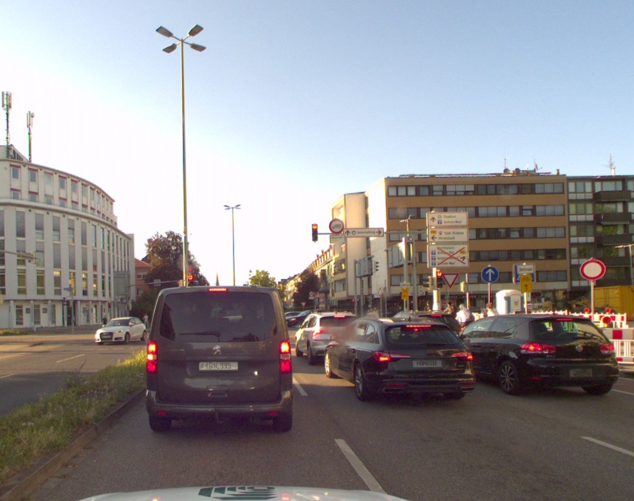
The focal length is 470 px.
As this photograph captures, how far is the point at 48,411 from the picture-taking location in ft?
18.8

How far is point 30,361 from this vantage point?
14920 millimetres

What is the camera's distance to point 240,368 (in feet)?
17.8

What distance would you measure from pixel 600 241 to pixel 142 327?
62.9m

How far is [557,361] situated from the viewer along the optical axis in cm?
865

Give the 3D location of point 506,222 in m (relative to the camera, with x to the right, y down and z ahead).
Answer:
(23.20, -3.11, 66.18)

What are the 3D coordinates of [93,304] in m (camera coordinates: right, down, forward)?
(-33.77, 7.75, 64.74)

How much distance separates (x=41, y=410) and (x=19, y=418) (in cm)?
38

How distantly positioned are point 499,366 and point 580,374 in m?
1.28

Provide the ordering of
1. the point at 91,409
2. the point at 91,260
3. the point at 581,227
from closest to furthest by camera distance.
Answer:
the point at 91,409 < the point at 91,260 < the point at 581,227

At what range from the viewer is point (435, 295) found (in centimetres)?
6397

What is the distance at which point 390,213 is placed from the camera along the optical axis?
2481 inches

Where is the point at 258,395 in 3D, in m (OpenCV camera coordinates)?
(-0.73, 1.70, 5.36)

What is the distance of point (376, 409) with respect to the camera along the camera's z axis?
737cm

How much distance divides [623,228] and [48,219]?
75.0m

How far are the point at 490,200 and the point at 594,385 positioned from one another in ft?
195

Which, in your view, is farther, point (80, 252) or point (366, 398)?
point (80, 252)

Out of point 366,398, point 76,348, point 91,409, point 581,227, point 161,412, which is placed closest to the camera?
point 161,412

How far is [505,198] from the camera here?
218 ft

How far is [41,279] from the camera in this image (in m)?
58.8

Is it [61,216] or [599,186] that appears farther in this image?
[599,186]

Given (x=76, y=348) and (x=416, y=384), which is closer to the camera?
(x=416, y=384)

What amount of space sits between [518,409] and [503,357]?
74.7 inches
